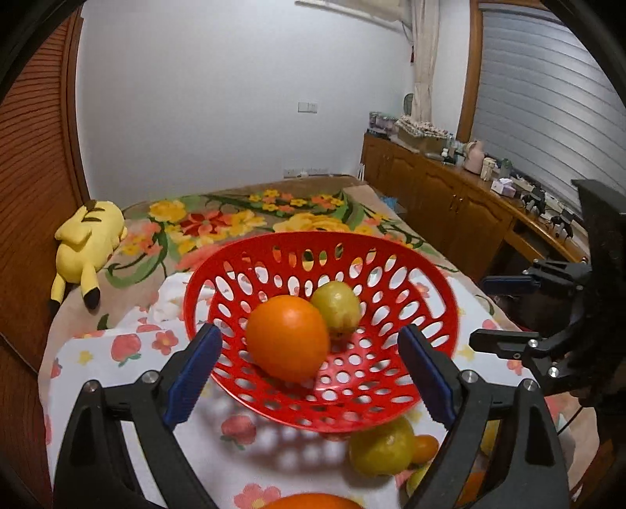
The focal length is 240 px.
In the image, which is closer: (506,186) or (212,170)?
(506,186)

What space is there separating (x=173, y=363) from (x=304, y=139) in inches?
82.55

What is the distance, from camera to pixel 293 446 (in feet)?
0.569

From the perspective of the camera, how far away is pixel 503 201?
38.02 inches

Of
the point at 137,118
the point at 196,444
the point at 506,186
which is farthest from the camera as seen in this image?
the point at 137,118

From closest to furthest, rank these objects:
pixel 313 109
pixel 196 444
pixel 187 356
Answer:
pixel 187 356, pixel 196 444, pixel 313 109

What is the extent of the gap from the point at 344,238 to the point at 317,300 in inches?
3.53

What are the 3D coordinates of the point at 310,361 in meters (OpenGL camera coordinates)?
(-0.001, -0.085, -0.189)

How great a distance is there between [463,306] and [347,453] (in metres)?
0.292

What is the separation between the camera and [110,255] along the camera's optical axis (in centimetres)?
64.9

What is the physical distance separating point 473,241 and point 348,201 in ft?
2.658

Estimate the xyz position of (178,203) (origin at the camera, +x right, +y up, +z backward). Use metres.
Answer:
(-0.670, 0.285, -1.059)

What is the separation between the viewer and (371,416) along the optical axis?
14.3 cm

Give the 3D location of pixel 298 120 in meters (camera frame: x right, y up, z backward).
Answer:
(-0.107, 1.153, -1.752)

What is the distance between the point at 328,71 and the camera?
153.0 centimetres

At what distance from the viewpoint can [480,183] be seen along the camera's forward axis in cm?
116.3

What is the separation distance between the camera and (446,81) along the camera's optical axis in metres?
1.351

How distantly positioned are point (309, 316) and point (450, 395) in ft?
0.512

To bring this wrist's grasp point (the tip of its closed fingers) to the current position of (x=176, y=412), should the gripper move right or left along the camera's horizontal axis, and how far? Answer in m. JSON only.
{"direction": "left", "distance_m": 0.045}

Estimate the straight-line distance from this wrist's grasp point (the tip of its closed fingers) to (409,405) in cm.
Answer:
9.7

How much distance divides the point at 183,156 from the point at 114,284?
4.546 feet

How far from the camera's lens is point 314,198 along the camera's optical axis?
4.025 ft

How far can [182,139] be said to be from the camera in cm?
148.3

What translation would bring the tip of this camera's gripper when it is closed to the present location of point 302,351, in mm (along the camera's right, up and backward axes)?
(-7, -41, -59)

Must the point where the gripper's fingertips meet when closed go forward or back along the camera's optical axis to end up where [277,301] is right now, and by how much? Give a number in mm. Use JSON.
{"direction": "forward", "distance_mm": 85}

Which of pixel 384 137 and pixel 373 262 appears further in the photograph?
pixel 384 137

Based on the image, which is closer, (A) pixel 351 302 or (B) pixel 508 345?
(B) pixel 508 345
